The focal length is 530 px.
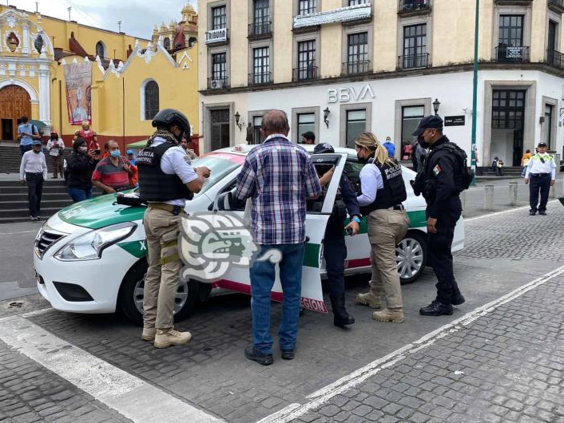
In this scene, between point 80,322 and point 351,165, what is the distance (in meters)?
3.30

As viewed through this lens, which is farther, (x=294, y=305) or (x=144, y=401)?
(x=294, y=305)

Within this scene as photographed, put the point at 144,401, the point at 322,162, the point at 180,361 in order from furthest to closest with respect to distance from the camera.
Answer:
1. the point at 322,162
2. the point at 180,361
3. the point at 144,401

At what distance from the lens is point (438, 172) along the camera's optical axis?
5136 millimetres

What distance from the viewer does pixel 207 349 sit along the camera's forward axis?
14.9 feet

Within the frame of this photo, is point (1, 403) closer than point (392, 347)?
Yes

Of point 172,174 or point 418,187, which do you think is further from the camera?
point 418,187

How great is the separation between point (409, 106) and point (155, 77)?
1974 centimetres

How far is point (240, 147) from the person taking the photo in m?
6.13

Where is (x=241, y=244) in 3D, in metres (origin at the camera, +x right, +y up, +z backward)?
(-0.36, -0.29, -4.73)

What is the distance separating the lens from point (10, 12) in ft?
142

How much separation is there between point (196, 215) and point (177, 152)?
0.78 m

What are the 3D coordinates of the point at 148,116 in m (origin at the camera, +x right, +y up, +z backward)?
(-10.45, 7.46, -41.64)

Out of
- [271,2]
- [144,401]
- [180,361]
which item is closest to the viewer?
[144,401]

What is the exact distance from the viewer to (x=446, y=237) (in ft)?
17.2

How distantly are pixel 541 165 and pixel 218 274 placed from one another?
10.9 meters

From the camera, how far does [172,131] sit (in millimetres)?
4573

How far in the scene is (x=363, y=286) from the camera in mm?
6705

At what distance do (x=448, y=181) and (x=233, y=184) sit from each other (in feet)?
6.88

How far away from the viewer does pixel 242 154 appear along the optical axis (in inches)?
230

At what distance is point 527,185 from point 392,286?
64.0ft

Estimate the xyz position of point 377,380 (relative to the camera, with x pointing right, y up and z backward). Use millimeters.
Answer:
(698, -1235, -3901)

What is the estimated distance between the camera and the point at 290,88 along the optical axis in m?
35.9
